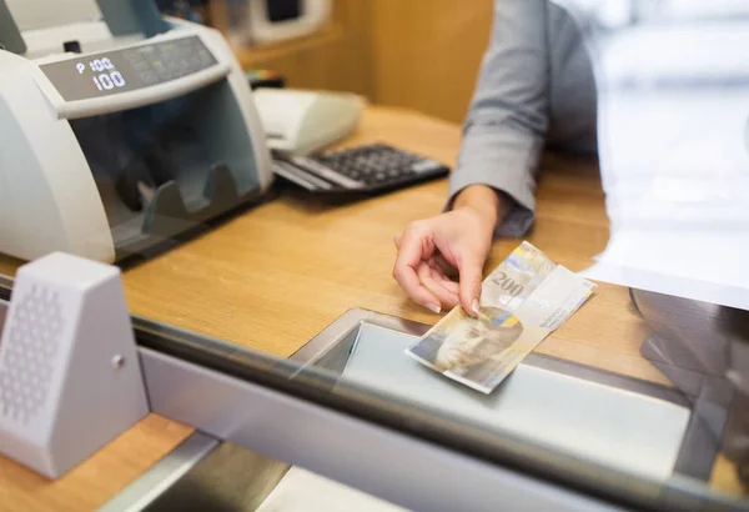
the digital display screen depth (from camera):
0.990 metres
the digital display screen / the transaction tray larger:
the transaction tray
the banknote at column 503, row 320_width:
0.069 metres
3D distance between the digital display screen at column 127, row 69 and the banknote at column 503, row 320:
0.423 metres
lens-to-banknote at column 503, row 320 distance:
0.882 metres
